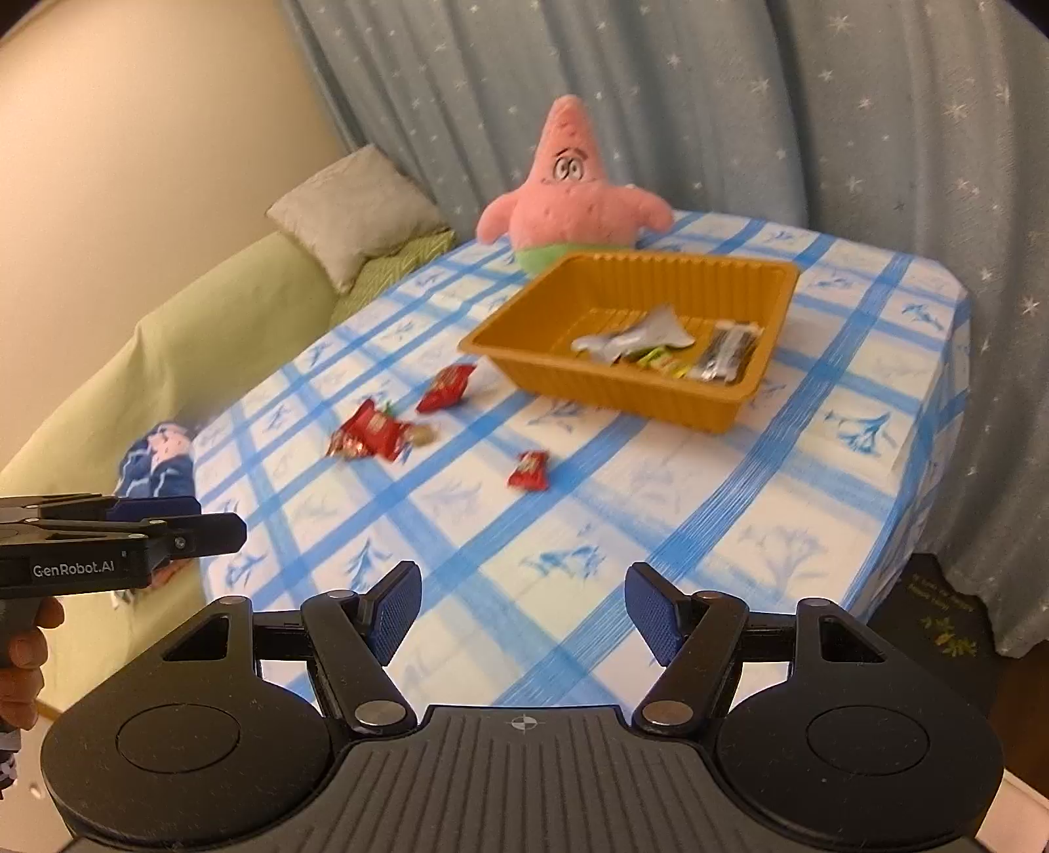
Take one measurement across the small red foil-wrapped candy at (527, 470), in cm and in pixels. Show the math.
True size ≈ 3.1 cm
Endpoints: (527, 490), (528, 451)
Apparent size = √((528 − 527)² + (490 − 451)²) = 39 px
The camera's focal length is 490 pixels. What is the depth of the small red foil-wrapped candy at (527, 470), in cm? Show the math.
Distance from the camera = focal length × true size / apparent size = 490 × 3.1 / 39 = 38.9 cm
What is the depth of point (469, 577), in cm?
34.7
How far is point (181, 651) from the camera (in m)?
0.07
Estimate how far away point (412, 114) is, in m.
1.16
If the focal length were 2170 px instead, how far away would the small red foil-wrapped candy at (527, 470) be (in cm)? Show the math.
Distance from the camera = focal length × true size / apparent size = 2170 × 3.1 / 39 = 172.5 cm
